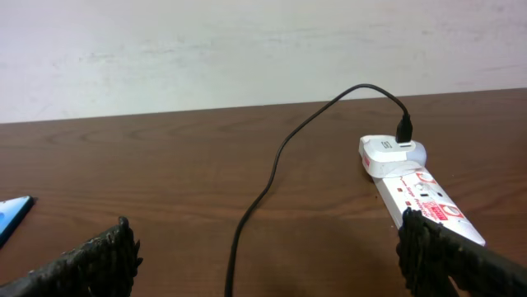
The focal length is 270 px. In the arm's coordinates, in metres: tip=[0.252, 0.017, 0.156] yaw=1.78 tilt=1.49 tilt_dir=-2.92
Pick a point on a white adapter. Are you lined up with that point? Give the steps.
White adapter: at (394, 160)
Where the gripper would land, going straight down: below the picture
Error right in the picture ≈ 0.146 m
Error up in the picture ≈ 0.202 m
Picture right, in the arm's axes = (cos(yaw), sin(yaw)) = (cos(1.78), sin(1.78)) = (-0.208, 0.978)
Picture up, in the arm's axes = (-sin(yaw), cos(yaw)) = (-0.978, -0.208)
Move = error right × picture right + error up × picture up = 0.146 × (-0.208, 0.978) + 0.202 × (-0.978, -0.208) = (-0.228, 0.101) m
Goal = tip + move = (0.252, 0.017) + (-0.228, 0.101) = (0.024, 0.118) m
Distance to move = √((-0.228)² + 0.101²) = 0.249 m
Lined up (within 0.02 m)? 0.249 ≥ 0.02, so no
